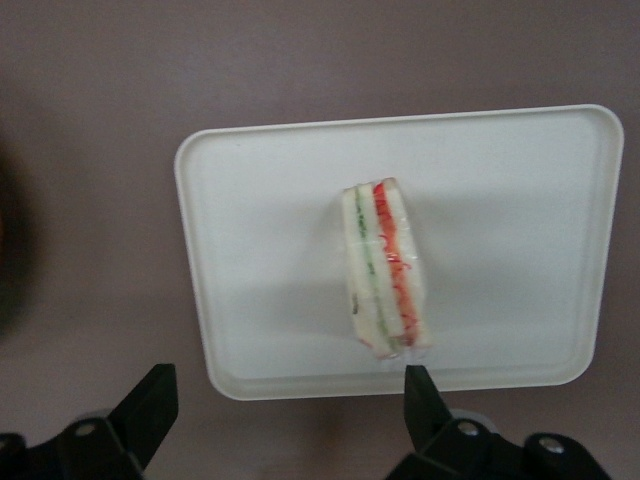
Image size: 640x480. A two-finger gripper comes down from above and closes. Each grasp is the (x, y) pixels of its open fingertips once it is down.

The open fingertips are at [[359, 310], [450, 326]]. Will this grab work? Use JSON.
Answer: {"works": false, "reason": "finger_hits_object"}

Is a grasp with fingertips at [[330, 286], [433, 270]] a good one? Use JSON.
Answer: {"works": true}

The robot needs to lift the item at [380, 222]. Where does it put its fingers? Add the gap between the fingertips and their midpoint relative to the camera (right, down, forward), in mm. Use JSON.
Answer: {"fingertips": [[333, 276], [428, 264]], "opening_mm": 77, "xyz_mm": [47, 20, 314]}

